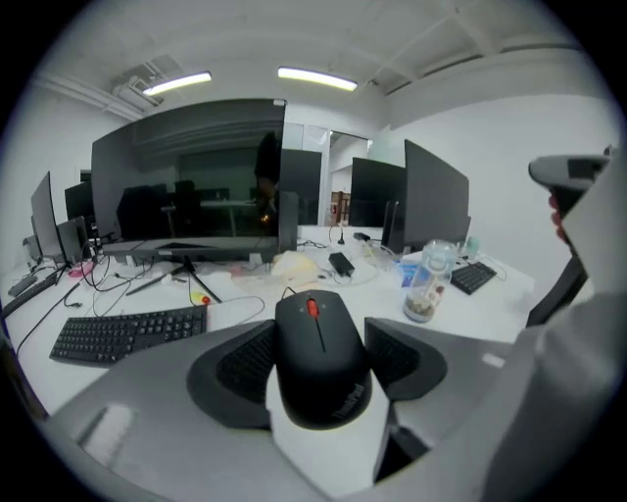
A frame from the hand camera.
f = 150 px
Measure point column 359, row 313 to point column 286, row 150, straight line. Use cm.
about 67.9cm
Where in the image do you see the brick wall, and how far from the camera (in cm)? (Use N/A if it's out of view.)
N/A
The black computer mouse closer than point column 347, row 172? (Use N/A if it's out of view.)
yes
